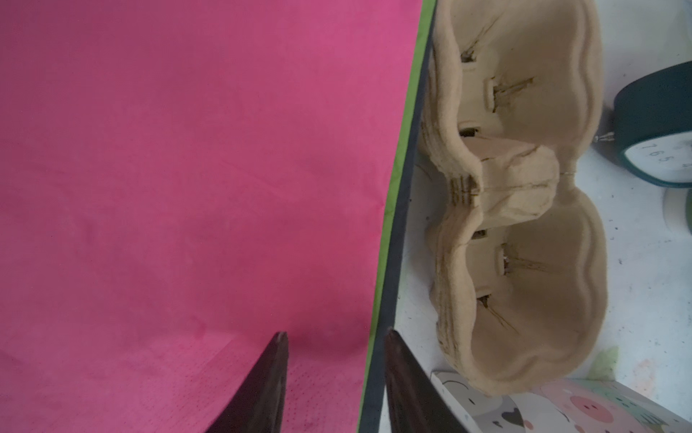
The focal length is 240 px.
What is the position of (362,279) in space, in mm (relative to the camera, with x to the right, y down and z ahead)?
(10, 27, 99)

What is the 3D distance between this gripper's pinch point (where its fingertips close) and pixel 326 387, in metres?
0.016

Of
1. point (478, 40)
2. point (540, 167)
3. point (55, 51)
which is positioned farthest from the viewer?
point (478, 40)

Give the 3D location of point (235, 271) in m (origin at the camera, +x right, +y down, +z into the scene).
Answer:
(-0.040, 0.023, 0.095)

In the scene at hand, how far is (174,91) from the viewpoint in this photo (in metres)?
0.084

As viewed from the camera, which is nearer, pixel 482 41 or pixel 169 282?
pixel 169 282

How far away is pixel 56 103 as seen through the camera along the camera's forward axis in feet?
0.264

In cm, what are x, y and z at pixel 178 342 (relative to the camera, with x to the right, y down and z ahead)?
(-6.4, 5.0, 9.7)

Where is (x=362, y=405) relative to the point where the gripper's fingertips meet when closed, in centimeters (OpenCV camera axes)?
(1.1, 2.5, 0.6)

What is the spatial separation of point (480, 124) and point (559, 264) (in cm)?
9.6

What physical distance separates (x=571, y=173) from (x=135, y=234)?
0.214 meters

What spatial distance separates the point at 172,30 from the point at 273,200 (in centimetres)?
6.1

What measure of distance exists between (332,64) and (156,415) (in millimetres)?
142

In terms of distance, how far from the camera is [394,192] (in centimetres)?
10.2

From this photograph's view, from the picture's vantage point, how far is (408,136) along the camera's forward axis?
9.8 cm

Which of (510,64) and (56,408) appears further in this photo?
(510,64)

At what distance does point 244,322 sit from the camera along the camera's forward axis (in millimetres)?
97

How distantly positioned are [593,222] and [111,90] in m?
0.235

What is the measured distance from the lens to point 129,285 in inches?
3.62

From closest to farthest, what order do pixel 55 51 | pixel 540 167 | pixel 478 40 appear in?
pixel 55 51 → pixel 540 167 → pixel 478 40

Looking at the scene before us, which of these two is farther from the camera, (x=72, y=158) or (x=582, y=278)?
(x=582, y=278)

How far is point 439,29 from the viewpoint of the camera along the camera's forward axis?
0.363 feet

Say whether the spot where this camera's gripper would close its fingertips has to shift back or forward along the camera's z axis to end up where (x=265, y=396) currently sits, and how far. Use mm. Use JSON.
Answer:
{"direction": "back", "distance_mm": 29}

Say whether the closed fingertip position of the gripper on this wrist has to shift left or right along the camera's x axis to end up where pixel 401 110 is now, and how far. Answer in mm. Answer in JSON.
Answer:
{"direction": "right", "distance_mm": 26}

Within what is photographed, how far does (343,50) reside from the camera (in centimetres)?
8.4

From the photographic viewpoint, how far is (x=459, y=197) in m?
0.130

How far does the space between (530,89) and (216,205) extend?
0.188 m
